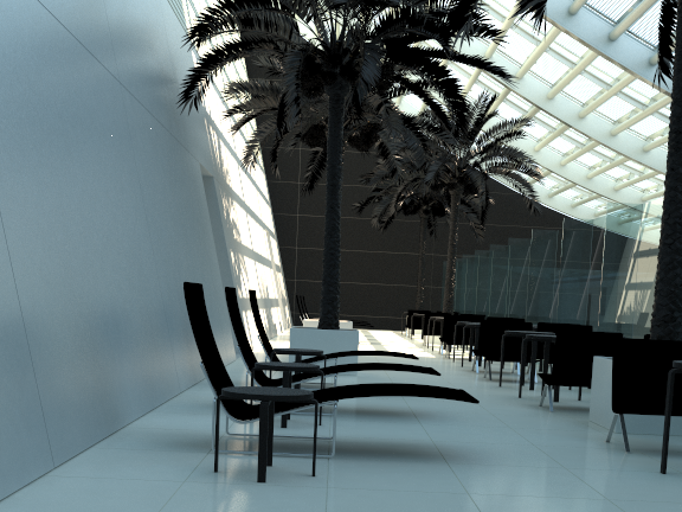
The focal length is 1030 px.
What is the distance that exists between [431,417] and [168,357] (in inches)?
113

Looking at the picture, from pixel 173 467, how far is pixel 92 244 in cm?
263

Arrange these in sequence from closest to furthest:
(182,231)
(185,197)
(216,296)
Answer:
(182,231) < (185,197) < (216,296)

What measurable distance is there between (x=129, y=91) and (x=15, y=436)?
22.3 ft

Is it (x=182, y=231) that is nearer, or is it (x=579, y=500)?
(x=579, y=500)

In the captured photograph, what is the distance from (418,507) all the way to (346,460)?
1580 millimetres

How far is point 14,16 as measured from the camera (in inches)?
293

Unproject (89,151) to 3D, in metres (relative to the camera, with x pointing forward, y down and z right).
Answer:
(8.96, -0.85, -2.11)

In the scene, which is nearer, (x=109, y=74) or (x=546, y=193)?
(x=109, y=74)

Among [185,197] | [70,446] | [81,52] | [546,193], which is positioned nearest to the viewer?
[70,446]

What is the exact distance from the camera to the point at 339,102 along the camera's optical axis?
15.6m

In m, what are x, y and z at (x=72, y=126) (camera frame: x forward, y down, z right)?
(8.53, -1.00, -2.13)

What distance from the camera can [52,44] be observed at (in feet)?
27.6

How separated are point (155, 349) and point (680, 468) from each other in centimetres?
519

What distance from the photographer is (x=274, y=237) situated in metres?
37.9

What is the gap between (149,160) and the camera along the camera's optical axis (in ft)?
39.9

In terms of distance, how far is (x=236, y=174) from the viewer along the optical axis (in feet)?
82.5

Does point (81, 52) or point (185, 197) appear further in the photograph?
point (185, 197)

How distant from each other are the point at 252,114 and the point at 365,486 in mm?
16787

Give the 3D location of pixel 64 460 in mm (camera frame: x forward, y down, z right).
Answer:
(6290, 1254, -1707)

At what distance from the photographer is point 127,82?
38.3 feet

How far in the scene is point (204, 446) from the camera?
7.27 meters

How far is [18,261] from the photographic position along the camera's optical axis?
6260 millimetres
